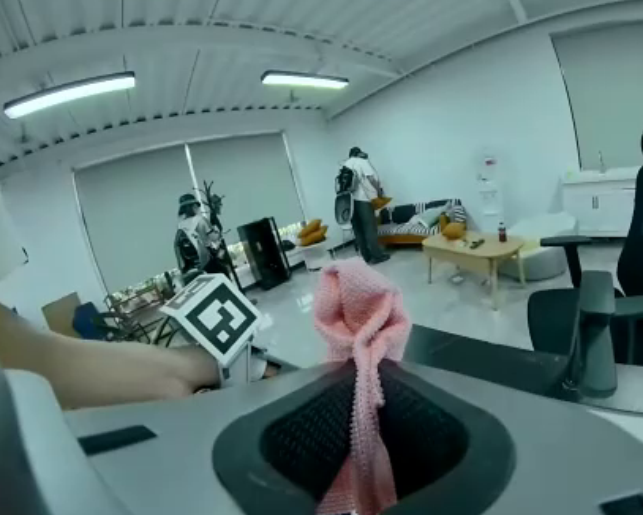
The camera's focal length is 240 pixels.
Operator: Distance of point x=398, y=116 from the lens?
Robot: 3.29 m.
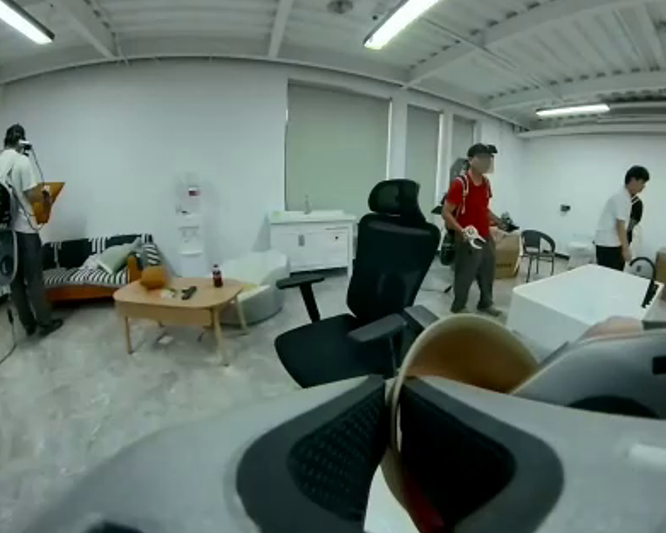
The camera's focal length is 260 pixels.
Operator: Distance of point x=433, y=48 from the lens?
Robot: 2.30 m.
